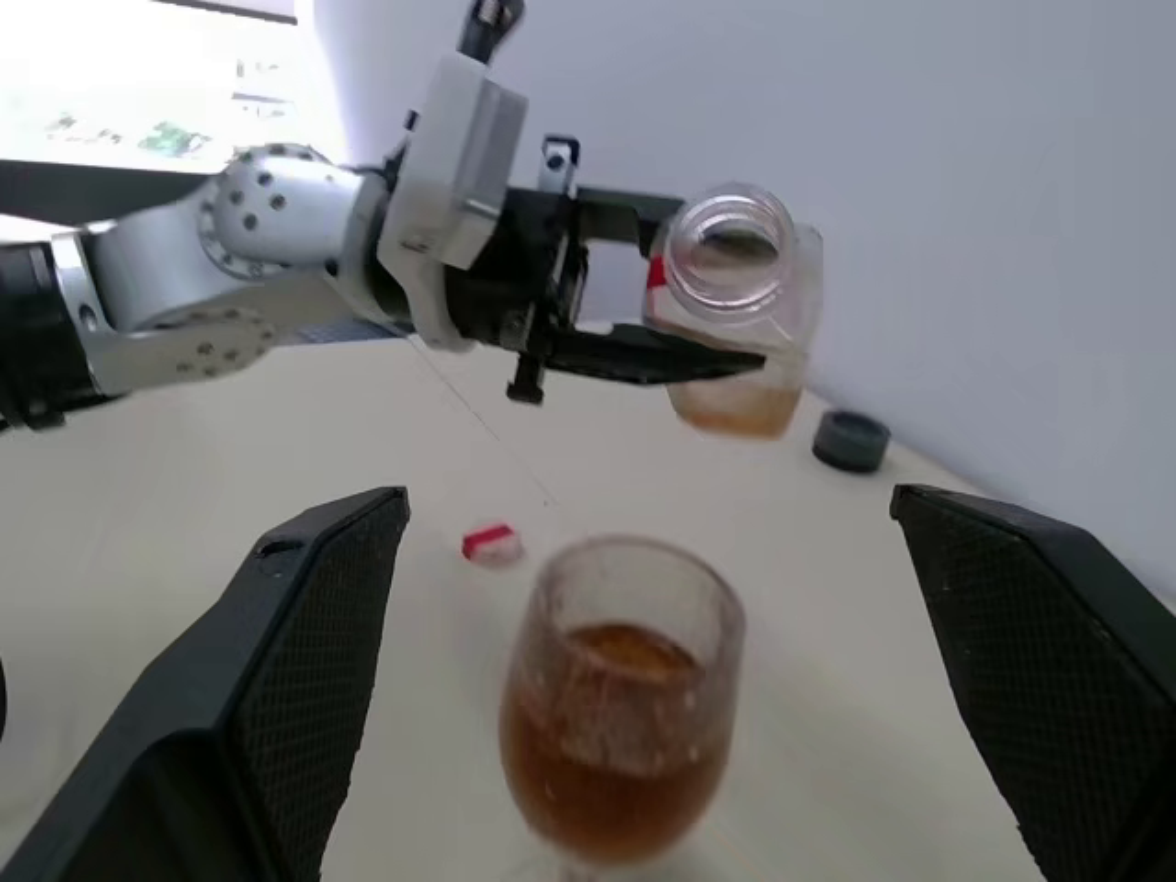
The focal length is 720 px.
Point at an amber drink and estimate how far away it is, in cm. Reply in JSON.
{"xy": [610, 737], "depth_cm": 19.4}
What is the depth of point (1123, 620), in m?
0.07
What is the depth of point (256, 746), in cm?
5.9
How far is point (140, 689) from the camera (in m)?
0.06
